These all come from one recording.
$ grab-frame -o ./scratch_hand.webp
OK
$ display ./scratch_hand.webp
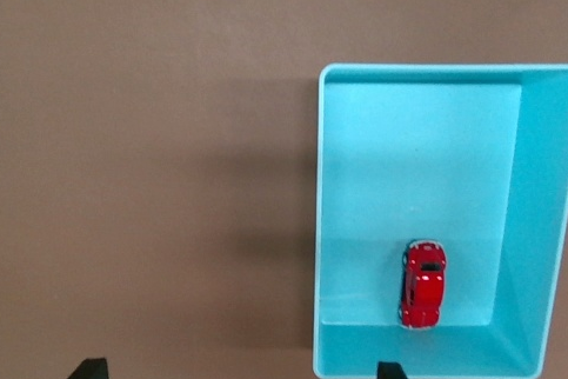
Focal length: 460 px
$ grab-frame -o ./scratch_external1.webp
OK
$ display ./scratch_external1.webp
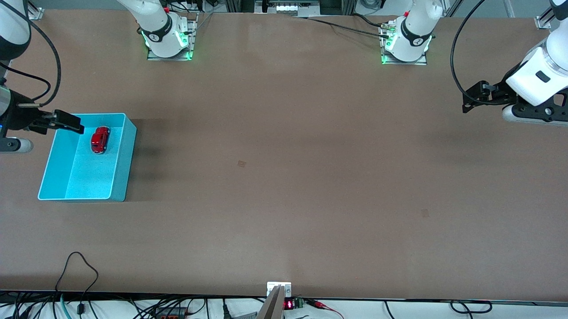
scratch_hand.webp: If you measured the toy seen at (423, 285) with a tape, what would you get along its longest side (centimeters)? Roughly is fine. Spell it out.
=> eleven centimetres
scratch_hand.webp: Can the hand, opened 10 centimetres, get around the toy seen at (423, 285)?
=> yes
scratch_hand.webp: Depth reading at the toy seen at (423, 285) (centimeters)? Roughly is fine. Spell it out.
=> fifty-two centimetres
